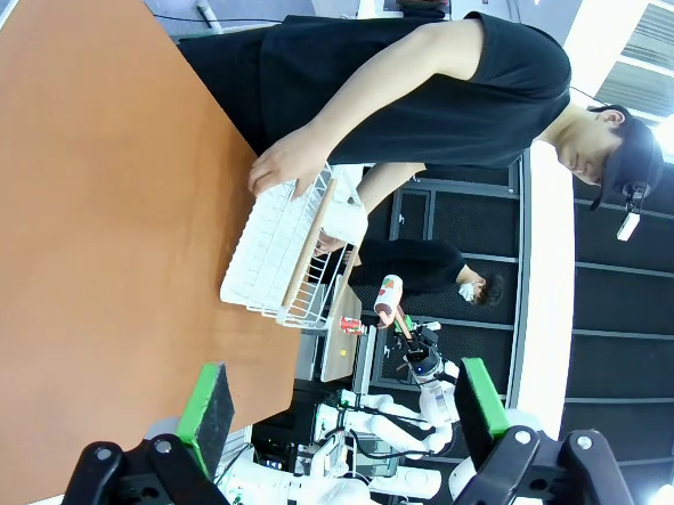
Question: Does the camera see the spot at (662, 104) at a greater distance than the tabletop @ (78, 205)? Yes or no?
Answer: yes

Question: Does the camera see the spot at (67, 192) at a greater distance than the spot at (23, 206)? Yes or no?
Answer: yes

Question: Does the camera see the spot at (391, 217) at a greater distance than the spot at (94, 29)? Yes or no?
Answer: yes

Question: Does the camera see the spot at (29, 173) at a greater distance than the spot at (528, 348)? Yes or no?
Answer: no

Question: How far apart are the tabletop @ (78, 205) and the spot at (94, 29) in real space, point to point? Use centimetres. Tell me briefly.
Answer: Around 19.6cm.

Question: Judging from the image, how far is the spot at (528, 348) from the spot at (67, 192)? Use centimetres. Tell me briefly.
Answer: Estimated: 339.8cm.

